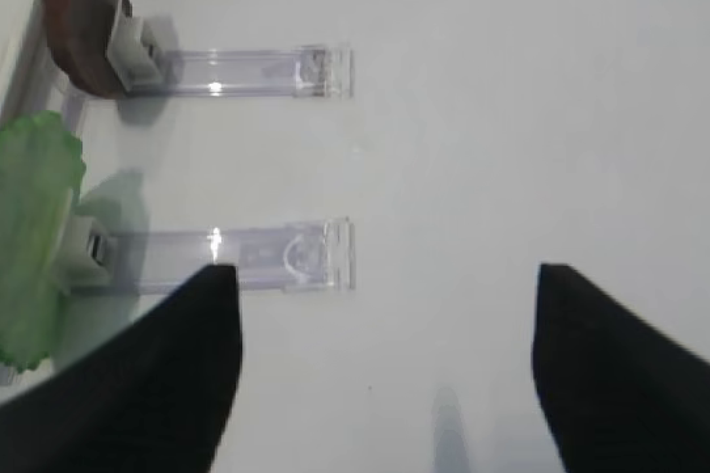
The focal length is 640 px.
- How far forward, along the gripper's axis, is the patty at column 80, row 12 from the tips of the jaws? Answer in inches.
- 9.4in.
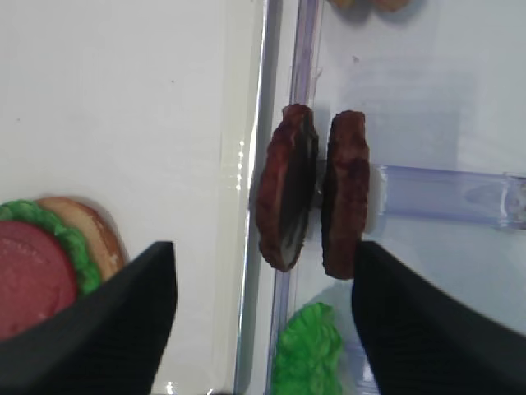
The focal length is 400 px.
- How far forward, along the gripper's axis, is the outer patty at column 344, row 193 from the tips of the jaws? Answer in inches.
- 2.3in.
